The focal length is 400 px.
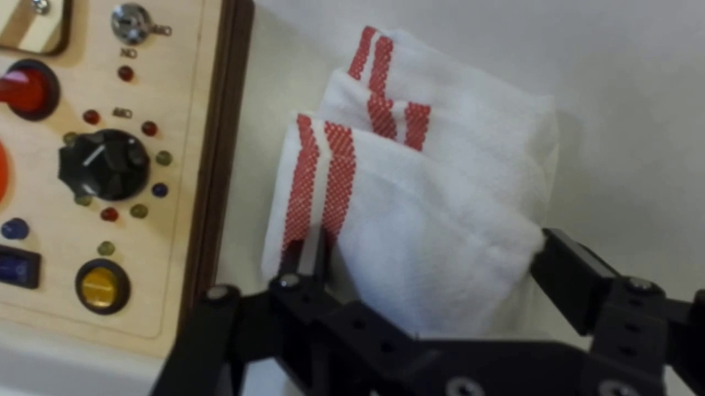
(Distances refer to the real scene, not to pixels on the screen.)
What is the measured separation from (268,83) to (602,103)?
136 millimetres

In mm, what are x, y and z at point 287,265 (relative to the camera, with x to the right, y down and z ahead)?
(-20, 21, 125)

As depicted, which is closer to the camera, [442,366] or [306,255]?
[442,366]

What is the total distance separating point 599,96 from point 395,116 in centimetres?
8.4

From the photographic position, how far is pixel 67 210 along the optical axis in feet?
0.53

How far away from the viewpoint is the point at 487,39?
16.2 centimetres

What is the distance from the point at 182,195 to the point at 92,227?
0.04 m

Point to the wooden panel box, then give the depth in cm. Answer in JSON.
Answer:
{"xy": [164, 182], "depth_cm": 15.7}

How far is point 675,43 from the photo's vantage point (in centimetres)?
15.3

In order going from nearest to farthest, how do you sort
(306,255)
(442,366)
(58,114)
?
(442,366) → (306,255) → (58,114)

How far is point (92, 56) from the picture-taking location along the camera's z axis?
6.04 inches

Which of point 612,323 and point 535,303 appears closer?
point 612,323

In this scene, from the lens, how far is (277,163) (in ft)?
0.59

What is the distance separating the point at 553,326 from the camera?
0.17 m

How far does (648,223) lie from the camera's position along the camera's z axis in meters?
0.16

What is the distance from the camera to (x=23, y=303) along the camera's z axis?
0.17 meters

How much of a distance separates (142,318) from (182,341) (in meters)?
0.09

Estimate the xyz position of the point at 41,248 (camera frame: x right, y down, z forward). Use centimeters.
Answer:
(-12.8, 2.0, 16.6)
